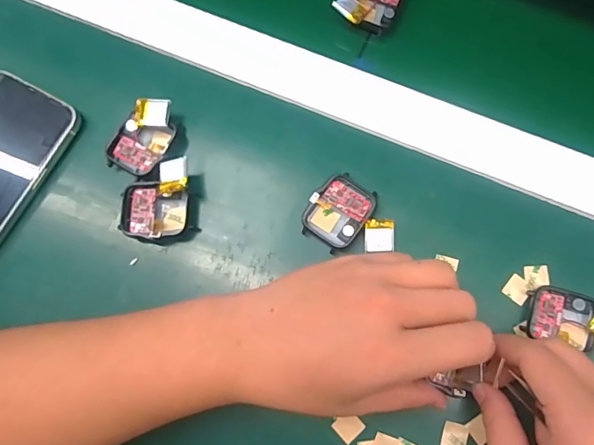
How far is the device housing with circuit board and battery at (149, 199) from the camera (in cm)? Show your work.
Opposite edges: (161, 161), (161, 240)
Real size ≈ 5.1 cm
Size in the image = 240 − 161 = 79 px
Focal length ≈ 470 px
Distance from the camera = focal length × real size / size in the image = 470 × 5.1 / 79 = 30.3 cm
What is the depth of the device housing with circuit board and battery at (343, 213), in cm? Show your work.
Opposite edges: (346, 174), (307, 234)
Real size ≈ 4.6 cm
Size in the image = √((346 − 307)² + (234 − 174)²) = 72 px
Distance from the camera = focal length × real size / size in the image = 470 × 4.6 / 72 = 30.0 cm
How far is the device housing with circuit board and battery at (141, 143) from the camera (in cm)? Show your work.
Opposite edges: (168, 99), (124, 170)
Real size ≈ 5.5 cm
Size in the image = √((168 − 124)² + (170 − 99)²) = 84 px
Distance from the camera = focal length × real size / size in the image = 470 × 5.5 / 84 = 30.8 cm
